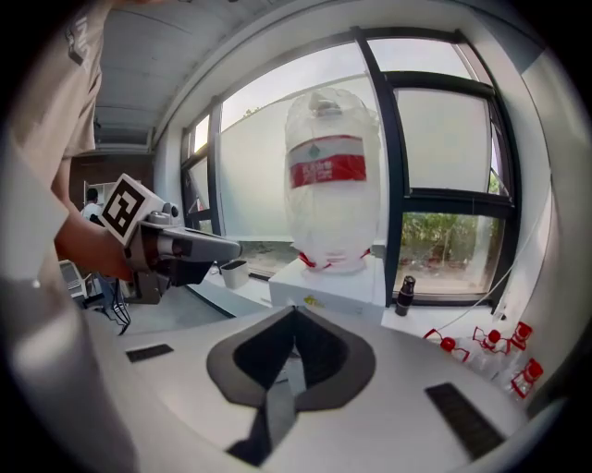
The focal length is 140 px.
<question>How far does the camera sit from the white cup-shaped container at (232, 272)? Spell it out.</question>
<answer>one hundred ten centimetres</answer>
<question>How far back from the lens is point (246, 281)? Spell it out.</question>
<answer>one hundred twenty-four centimetres</answer>
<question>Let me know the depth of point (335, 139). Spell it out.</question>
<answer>twenty-five centimetres</answer>
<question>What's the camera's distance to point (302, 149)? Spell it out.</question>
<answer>twenty-eight centimetres</answer>
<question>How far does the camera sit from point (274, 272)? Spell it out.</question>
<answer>one hundred thirty centimetres</answer>
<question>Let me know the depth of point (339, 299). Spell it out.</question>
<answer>twenty-seven centimetres</answer>
